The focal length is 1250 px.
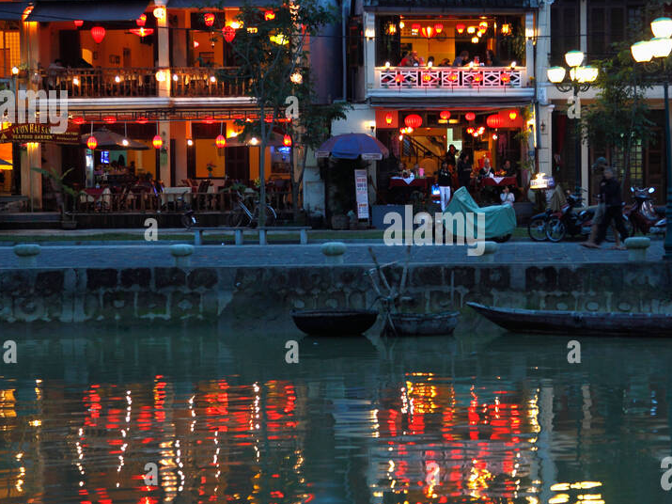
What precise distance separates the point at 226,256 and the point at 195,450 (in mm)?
12051

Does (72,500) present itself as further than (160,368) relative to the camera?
No

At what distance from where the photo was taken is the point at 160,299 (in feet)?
69.4

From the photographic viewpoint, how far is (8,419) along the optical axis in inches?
516

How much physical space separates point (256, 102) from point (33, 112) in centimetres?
596

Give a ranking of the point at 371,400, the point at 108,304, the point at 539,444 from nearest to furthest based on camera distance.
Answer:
the point at 539,444, the point at 371,400, the point at 108,304

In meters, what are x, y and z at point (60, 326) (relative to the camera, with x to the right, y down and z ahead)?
(-4.56, 1.25, 21.14)

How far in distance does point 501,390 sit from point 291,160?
18249 mm

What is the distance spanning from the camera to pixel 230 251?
23.9m

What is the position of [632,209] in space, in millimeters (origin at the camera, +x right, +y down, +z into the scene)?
(5873, -851, 24336)

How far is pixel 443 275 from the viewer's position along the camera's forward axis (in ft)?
67.5

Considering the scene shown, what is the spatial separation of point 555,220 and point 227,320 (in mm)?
7642

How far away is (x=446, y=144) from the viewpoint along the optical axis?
35.1 m

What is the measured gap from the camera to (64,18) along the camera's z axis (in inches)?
1288

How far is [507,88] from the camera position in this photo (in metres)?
33.1

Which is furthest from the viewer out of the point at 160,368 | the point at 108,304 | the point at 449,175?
the point at 449,175

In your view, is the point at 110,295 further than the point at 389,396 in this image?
Yes

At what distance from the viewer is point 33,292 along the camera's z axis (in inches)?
837

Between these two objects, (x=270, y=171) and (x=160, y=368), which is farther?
(x=270, y=171)

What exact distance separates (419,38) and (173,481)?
84.4ft

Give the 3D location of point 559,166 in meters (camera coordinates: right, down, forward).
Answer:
(6.07, -2.32, 33.55)

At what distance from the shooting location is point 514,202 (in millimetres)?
32046

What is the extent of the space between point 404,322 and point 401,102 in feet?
48.0
